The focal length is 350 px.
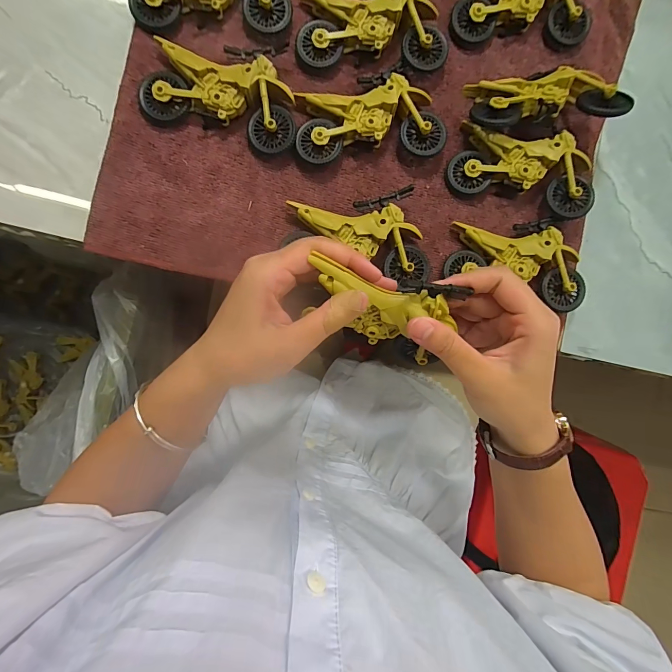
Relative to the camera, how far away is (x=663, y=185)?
12.65 inches

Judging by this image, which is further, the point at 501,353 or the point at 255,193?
the point at 255,193

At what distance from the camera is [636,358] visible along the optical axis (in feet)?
1.06

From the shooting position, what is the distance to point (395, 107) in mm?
272

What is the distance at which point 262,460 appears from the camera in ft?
0.94

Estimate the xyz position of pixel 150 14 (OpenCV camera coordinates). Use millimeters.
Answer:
(-139, -241, 264)

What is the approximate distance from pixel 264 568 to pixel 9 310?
2.412 ft

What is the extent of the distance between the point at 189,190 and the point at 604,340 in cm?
37.6

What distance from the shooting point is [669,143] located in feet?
1.05

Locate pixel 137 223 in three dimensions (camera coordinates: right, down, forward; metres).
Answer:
(-0.154, -0.087, 0.272)

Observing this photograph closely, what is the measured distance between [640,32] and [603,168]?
0.427 feet

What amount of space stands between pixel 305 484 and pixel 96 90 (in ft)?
1.15

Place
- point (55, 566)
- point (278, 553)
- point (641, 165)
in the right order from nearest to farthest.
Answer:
1. point (55, 566)
2. point (278, 553)
3. point (641, 165)

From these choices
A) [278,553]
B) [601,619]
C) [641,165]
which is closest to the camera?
[278,553]

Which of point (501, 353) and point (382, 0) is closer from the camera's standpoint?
point (501, 353)

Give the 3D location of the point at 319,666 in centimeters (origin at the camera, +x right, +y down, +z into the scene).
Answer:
(-0.8, 15.1, 16.1)

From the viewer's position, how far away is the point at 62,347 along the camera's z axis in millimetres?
658

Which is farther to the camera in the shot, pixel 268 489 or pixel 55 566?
pixel 268 489

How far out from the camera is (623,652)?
0.22m

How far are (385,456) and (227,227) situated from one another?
27.5 cm

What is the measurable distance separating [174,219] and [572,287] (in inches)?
12.56

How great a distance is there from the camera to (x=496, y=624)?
0.676ft

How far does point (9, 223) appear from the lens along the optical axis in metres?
0.26
